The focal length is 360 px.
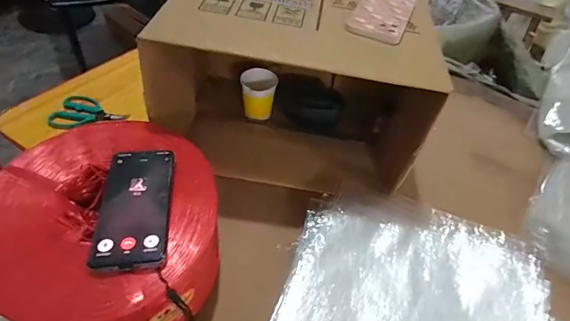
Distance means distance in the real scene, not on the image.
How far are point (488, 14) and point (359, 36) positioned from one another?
2.669 feet

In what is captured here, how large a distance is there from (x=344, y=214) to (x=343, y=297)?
128 millimetres

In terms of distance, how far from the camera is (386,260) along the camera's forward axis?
516mm

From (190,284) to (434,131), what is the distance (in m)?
0.639

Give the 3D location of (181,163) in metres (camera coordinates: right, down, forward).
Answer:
(-0.136, 0.005, 0.482)

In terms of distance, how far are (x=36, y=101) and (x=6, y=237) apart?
476 mm

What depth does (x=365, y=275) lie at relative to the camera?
0.498 metres

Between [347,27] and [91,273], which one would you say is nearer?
[91,273]

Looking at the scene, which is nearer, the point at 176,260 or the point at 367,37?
the point at 176,260

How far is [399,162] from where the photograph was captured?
551 mm

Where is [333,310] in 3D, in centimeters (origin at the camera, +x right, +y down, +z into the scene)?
(6.4, 19.6, 46.1)

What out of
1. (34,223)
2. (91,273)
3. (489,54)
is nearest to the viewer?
(91,273)

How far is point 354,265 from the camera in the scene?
0.505 m

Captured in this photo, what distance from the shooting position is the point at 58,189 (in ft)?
1.466

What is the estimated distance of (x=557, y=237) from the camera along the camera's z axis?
58.4 cm

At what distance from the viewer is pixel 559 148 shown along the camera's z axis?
0.742 meters

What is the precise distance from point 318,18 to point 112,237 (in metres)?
0.414

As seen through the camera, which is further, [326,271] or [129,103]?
[129,103]

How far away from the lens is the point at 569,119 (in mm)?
768

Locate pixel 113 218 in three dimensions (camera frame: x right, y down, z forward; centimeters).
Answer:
(-19.1, 6.6, 40.6)

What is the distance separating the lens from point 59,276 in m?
0.361

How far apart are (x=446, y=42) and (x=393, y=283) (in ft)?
2.671

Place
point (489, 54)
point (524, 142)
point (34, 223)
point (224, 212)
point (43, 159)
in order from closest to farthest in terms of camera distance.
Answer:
point (34, 223) < point (43, 159) < point (224, 212) < point (524, 142) < point (489, 54)
